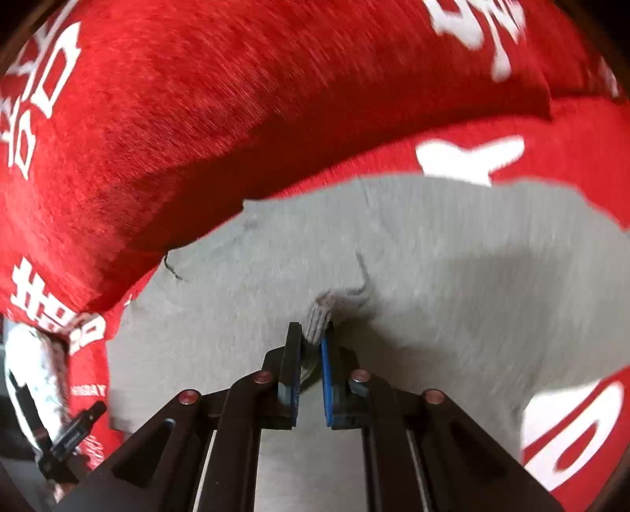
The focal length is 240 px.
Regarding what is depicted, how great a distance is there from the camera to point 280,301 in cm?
17.3

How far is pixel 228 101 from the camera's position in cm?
12.4

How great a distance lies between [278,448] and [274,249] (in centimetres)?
15.2

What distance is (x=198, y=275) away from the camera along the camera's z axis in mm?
231

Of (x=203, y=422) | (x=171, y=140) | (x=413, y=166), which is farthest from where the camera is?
(x=413, y=166)

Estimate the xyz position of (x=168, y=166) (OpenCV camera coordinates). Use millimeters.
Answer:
(-111, -79, 154)

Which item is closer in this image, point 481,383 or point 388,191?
point 481,383

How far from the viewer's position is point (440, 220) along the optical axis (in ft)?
0.471

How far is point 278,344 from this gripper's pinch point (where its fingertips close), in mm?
41

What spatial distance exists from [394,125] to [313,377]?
201 millimetres

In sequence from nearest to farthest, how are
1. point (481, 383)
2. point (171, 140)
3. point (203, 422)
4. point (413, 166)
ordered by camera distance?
point (203, 422)
point (481, 383)
point (171, 140)
point (413, 166)

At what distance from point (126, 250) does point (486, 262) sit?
343 mm

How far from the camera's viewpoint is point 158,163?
148 mm

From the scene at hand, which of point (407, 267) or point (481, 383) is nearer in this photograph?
point (481, 383)

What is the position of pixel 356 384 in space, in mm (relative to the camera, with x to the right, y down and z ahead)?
(16, 40, 76)

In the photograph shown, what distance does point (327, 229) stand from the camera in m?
0.179

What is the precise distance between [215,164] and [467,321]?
20.5cm

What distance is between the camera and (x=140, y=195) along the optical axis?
0.168 metres

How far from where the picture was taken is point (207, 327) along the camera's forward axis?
0.196 m

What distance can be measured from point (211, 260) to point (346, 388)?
7.70 inches

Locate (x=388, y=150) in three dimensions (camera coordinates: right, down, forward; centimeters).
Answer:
(6.9, -10.5, 19.3)

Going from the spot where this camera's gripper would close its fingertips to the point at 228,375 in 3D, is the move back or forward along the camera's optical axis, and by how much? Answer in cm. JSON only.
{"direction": "forward", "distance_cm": 3.7}

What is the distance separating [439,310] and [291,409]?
99mm

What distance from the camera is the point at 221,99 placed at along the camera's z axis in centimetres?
12.2

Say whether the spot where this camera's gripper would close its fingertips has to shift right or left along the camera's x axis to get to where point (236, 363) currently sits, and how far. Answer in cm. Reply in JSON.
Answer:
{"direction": "left", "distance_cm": 5.6}

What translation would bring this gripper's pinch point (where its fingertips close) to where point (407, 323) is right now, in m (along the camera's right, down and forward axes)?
(0.055, -0.004, 0.001)

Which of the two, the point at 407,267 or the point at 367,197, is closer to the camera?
the point at 407,267
